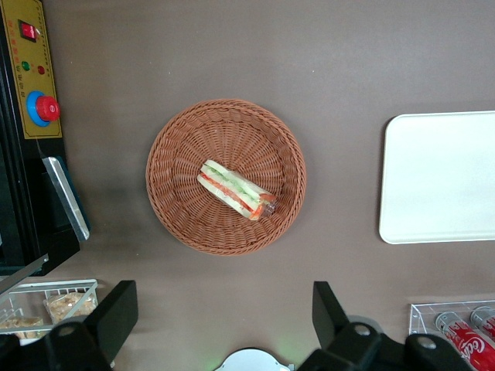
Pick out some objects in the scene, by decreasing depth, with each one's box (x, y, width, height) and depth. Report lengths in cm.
white wire basket: [0, 279, 97, 66], 67.1 cm
packaged bread: [0, 316, 43, 23], 64.6 cm
packaged bread: [43, 292, 54, 32], 64.0 cm
white tray: [380, 111, 115, 132], 60.2 cm
red soda can: [435, 312, 60, 59], 58.8 cm
brown wicker basket: [146, 100, 160, 155], 56.8 cm
black toaster oven: [0, 0, 89, 276], 50.2 cm
wrapped sandwich: [197, 160, 78, 60], 49.4 cm

